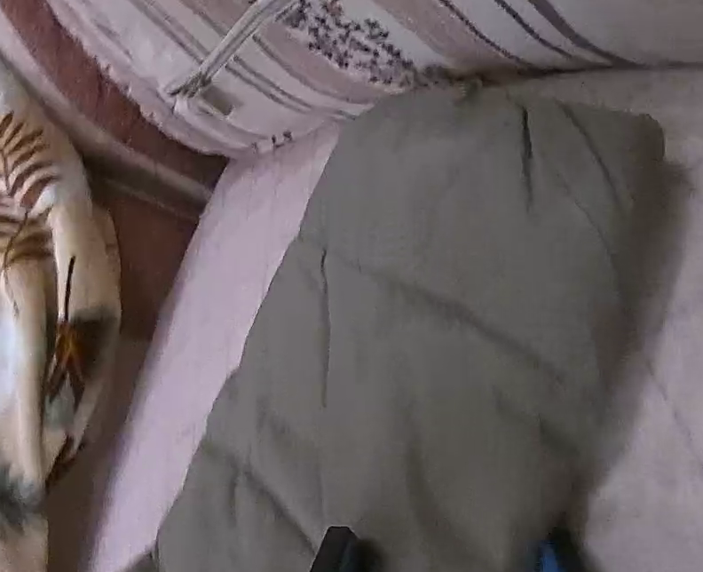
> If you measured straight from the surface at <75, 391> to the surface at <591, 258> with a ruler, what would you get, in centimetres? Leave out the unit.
36.6
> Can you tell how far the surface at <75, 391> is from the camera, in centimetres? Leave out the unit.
36.0
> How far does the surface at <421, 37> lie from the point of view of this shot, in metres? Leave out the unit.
0.184
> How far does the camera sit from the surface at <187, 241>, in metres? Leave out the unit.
0.454
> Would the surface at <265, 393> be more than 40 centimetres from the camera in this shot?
no
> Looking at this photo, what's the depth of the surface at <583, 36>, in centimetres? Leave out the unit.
13.8
